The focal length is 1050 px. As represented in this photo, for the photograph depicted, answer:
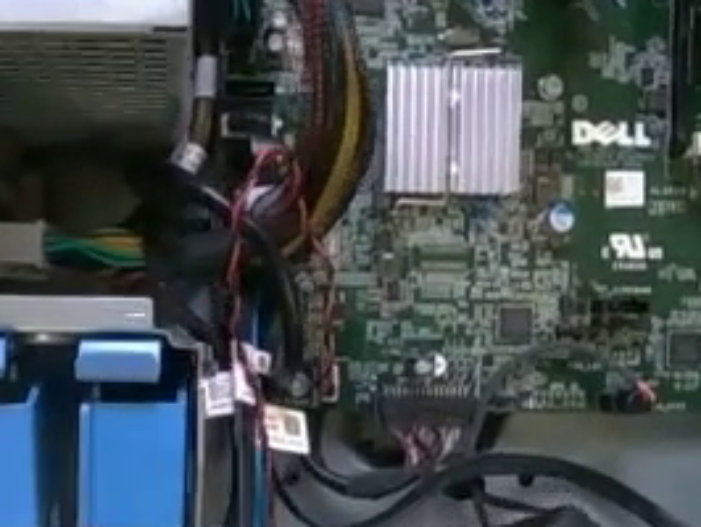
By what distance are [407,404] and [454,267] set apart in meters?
0.048

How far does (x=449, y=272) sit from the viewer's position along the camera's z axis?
353 mm

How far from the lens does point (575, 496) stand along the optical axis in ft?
1.206

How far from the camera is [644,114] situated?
1.206 ft

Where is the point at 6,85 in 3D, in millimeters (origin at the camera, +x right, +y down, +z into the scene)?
(-80, -42, 240)

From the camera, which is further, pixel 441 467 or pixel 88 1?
pixel 441 467

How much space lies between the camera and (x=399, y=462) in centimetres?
34.7

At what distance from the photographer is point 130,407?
20.2 cm

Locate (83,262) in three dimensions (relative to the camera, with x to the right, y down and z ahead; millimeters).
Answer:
(-71, -1, 272)

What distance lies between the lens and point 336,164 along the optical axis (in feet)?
0.936

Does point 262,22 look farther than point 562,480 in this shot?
No

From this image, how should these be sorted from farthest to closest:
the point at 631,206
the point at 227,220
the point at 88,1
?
the point at 631,206, the point at 227,220, the point at 88,1

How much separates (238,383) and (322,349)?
6.0 centimetres

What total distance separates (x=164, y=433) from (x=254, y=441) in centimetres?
8.2

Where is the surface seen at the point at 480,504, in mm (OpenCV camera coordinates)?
(42, 78, 341)

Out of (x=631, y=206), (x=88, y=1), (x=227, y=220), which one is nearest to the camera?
(x=88, y=1)

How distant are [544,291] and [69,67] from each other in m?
0.189

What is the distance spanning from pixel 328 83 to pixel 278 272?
52 millimetres

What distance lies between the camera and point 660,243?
367 millimetres

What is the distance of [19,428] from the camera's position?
198 millimetres

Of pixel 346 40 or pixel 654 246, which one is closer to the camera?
pixel 346 40

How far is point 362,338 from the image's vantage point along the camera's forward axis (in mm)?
347

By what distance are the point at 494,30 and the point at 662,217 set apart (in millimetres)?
83
